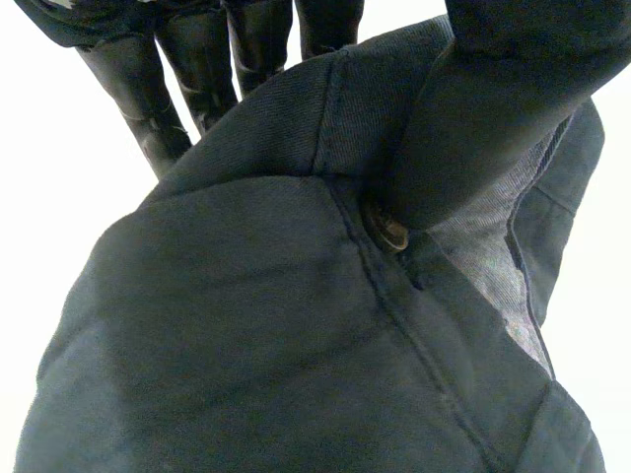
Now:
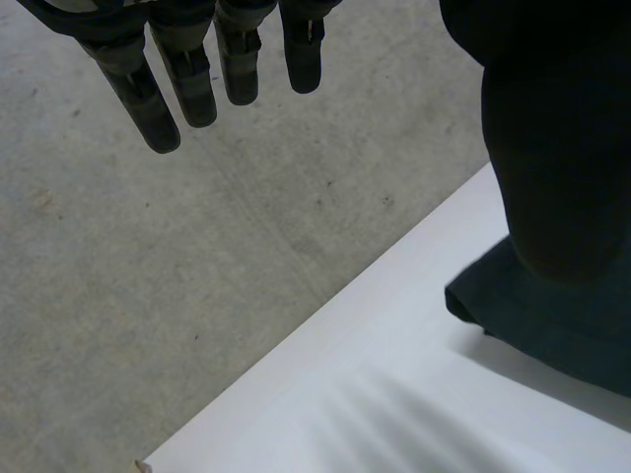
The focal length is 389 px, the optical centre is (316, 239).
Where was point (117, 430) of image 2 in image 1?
out of view
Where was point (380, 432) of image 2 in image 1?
out of view
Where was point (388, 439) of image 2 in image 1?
out of view
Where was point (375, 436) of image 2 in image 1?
out of view
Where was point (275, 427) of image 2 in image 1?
out of view
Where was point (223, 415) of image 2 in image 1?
out of view
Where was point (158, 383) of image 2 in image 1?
out of view
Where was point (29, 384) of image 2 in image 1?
out of view
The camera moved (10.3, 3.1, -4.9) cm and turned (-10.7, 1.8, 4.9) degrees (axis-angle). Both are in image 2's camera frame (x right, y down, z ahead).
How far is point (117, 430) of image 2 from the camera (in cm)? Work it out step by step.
Match in image 1: out of view, so can't triangulate
Depth by eye ≈ 60.0 cm
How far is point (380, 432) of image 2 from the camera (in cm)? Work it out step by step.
Match in image 1: out of view, so can't triangulate
Depth by eye ≈ 32.3 cm
